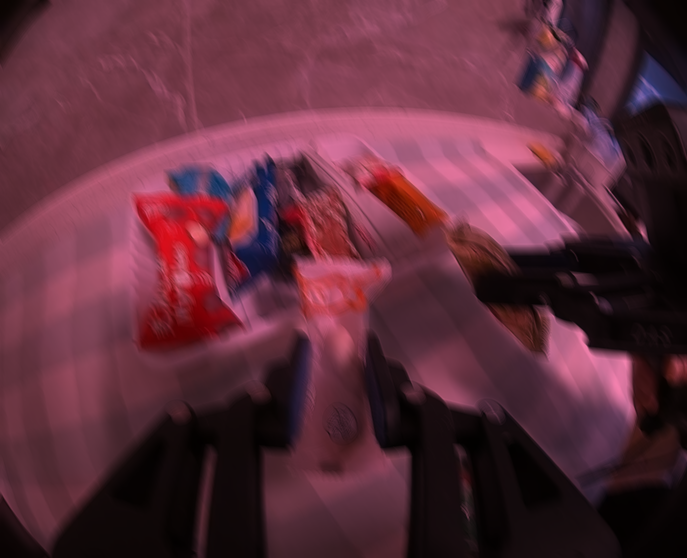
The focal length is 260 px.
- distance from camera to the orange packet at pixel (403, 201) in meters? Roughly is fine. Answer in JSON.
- {"result_m": 0.27}
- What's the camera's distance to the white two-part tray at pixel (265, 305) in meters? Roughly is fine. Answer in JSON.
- {"result_m": 0.23}
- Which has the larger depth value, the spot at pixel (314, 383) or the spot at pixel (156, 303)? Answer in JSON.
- {"result": "spot at pixel (156, 303)"}
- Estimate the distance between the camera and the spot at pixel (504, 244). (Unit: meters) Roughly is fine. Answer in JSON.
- {"result_m": 0.33}
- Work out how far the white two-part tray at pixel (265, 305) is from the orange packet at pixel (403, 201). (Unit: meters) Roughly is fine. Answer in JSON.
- {"result_m": 0.18}
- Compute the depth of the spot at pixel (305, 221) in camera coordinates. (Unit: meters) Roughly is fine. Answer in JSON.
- {"result_m": 0.21}
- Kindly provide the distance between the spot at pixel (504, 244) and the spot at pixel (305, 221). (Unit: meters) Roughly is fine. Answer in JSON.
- {"result_m": 0.29}
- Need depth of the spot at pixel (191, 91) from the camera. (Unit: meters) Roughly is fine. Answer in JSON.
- {"result_m": 0.21}
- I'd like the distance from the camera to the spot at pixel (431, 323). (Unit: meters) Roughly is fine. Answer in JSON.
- {"result_m": 0.24}
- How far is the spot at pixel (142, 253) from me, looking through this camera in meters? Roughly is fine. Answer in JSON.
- {"result_m": 0.21}
